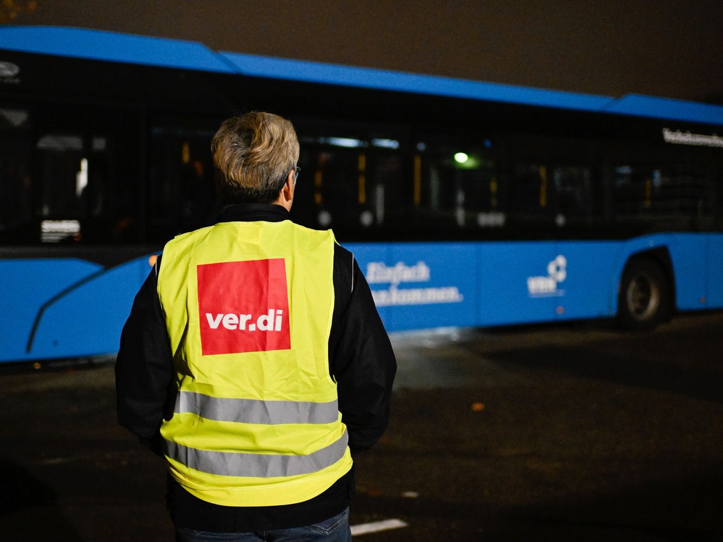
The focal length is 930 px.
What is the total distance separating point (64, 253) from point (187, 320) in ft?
22.0

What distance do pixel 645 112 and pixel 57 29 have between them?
8309 millimetres

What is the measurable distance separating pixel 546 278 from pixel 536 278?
0.60ft

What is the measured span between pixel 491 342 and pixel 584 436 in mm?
5137

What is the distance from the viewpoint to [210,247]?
217 cm

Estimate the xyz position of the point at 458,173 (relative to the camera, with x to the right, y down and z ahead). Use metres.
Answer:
(1.16, -1.17, 11.30)

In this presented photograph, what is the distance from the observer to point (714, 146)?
13976 mm

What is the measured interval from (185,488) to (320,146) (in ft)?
26.6

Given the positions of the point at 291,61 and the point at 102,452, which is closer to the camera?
the point at 102,452

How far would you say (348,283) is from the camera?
2.19 metres

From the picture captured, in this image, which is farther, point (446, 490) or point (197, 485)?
point (446, 490)

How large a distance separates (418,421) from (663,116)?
8011mm

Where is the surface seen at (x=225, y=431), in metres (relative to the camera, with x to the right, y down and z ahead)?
(-0.31, 0.37, 2.14)

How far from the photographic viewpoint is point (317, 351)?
219 centimetres

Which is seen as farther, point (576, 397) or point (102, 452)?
point (576, 397)

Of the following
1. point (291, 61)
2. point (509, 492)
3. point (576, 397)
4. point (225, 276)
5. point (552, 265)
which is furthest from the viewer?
point (552, 265)

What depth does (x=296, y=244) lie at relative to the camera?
86.0 inches

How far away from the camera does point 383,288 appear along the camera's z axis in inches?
407

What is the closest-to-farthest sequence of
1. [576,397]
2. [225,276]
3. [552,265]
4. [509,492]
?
[225,276] < [509,492] < [576,397] < [552,265]

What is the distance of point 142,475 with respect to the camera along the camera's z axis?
18.6 ft

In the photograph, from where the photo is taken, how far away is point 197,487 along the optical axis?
217 cm

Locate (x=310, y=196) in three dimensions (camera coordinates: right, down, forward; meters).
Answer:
(-0.55, -0.80, 10.03)

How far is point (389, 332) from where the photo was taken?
437 inches
